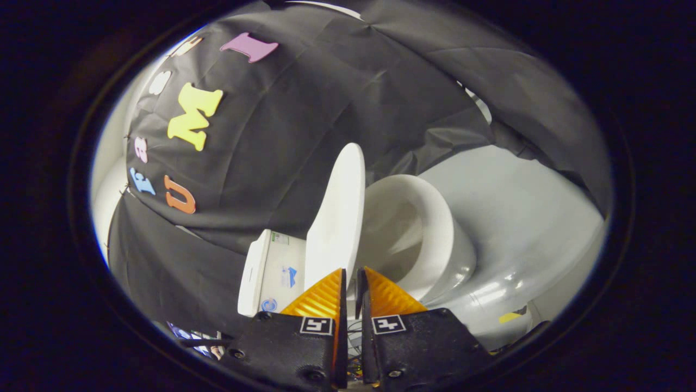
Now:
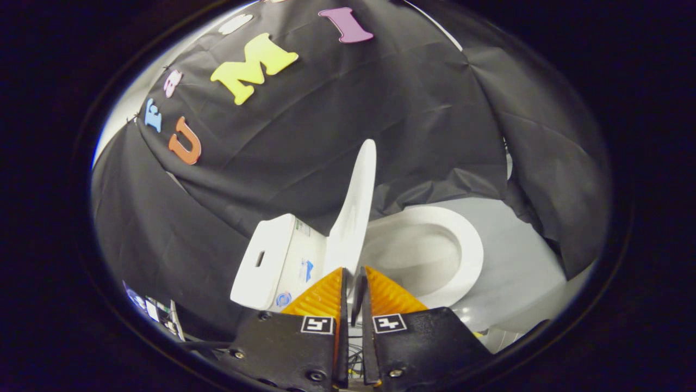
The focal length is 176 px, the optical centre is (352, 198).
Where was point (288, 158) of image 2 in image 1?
[264, 179]
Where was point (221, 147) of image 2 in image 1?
[207, 190]
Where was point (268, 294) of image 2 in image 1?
[253, 302]
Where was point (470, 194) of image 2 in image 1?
[456, 149]
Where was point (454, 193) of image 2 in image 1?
[439, 155]
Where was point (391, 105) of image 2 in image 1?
[326, 95]
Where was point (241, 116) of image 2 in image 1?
[208, 158]
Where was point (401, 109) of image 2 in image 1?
[337, 95]
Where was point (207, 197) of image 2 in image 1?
[218, 236]
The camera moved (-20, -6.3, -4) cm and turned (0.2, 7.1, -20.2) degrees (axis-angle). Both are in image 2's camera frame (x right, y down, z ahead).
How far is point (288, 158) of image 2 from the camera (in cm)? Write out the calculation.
In image 1: (264, 179)
Lens distortion: too large to triangulate
Depth ≈ 93.5 cm
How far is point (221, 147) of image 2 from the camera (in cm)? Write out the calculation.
In image 1: (207, 190)
Lens distortion: too large to triangulate
Depth ≈ 82.2 cm
